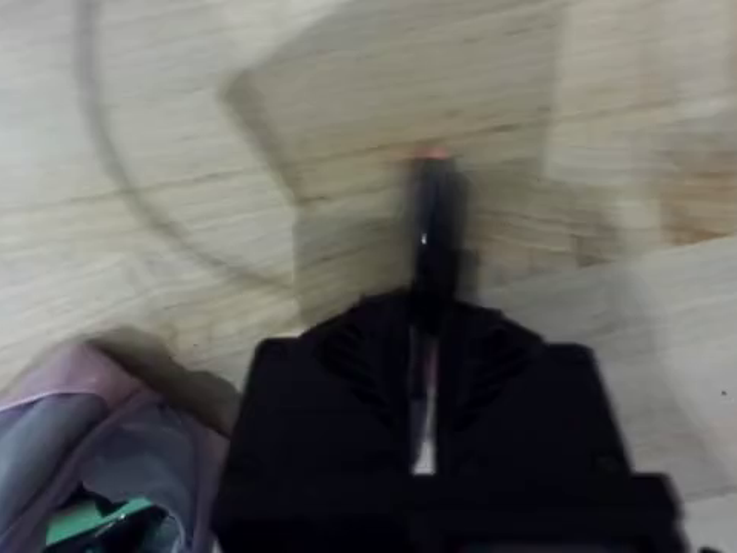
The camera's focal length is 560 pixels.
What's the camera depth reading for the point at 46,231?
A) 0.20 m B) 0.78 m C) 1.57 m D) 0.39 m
A) 0.20 m
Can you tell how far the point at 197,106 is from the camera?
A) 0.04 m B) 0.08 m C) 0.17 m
C) 0.17 m
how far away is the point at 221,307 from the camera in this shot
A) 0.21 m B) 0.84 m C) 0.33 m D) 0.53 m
A) 0.21 m
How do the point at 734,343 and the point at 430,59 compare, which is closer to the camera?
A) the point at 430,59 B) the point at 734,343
A) the point at 430,59
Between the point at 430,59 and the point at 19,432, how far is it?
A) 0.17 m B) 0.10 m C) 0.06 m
A) 0.17 m
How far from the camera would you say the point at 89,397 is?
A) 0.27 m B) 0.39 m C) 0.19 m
C) 0.19 m
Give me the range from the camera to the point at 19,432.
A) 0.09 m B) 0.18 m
B) 0.18 m
